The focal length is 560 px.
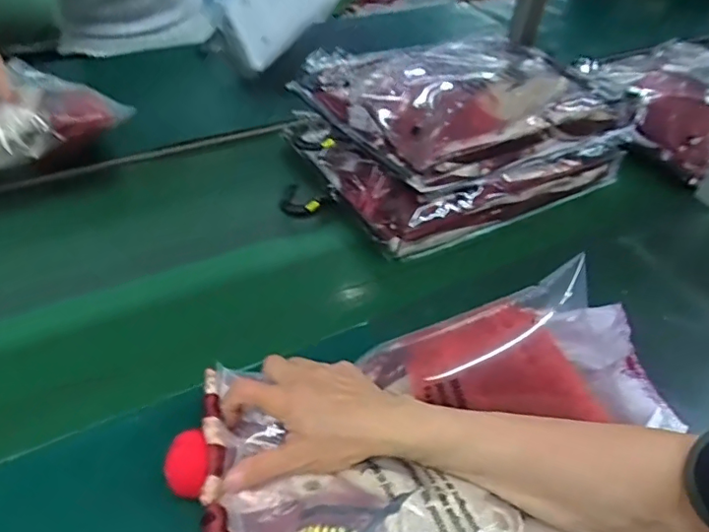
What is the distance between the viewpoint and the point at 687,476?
1.267ft

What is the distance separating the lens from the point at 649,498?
1.321ft

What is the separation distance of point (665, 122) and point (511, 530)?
27.18 inches

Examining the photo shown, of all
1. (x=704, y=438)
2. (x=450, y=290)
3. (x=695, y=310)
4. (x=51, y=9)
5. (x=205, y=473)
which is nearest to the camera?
(x=704, y=438)

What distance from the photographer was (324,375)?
48.2cm

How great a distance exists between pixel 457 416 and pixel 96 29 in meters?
1.072

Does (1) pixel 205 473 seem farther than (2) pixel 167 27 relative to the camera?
No

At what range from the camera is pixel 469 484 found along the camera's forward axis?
1.441ft

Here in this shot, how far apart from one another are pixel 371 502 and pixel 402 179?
0.378 meters

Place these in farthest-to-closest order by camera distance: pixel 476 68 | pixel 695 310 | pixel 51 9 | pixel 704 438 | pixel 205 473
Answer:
1. pixel 51 9
2. pixel 476 68
3. pixel 695 310
4. pixel 205 473
5. pixel 704 438

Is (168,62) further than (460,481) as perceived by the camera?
Yes

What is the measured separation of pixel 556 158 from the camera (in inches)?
29.51

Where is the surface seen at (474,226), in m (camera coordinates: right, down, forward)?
(0.152, -0.051, 0.714)

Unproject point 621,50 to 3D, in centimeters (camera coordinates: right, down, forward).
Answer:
(51.7, -41.6, 108.7)

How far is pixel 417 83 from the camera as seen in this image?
0.750 m

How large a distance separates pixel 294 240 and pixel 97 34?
732 mm

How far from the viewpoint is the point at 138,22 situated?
3.709 feet

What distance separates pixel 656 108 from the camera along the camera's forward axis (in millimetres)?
844

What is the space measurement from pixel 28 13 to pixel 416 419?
3.671 ft

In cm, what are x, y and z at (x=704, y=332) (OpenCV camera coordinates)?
(42.5, 8.1, 68.2)

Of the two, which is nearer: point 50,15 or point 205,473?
point 205,473

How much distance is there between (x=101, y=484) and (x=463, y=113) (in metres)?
0.556

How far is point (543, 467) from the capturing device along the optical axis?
423mm
